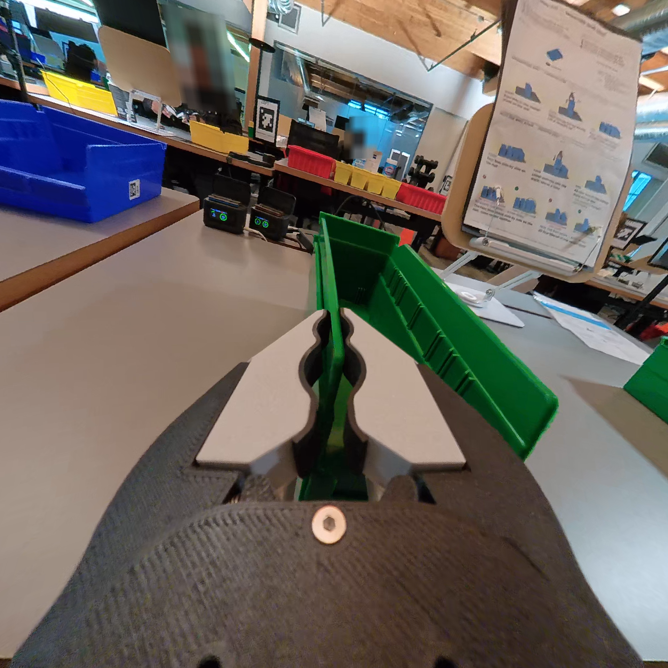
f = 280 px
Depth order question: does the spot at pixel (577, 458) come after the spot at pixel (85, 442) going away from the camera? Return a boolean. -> true
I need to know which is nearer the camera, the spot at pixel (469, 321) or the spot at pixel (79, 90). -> the spot at pixel (469, 321)
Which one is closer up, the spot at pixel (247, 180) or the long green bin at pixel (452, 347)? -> the long green bin at pixel (452, 347)
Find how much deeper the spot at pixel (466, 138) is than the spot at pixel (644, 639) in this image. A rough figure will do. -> 29 centimeters
